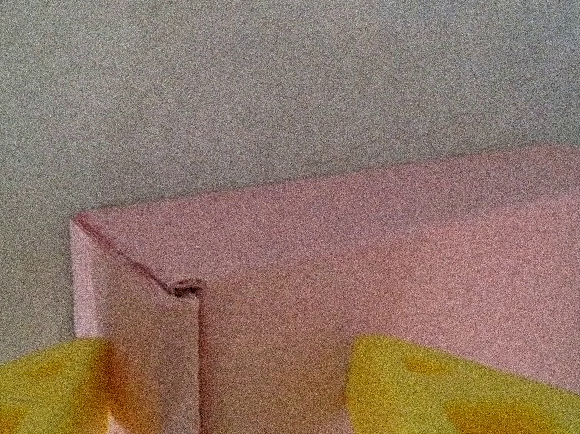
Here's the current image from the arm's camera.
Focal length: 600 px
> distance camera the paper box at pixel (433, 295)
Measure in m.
0.102 meters
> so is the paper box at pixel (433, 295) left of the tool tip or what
Nope
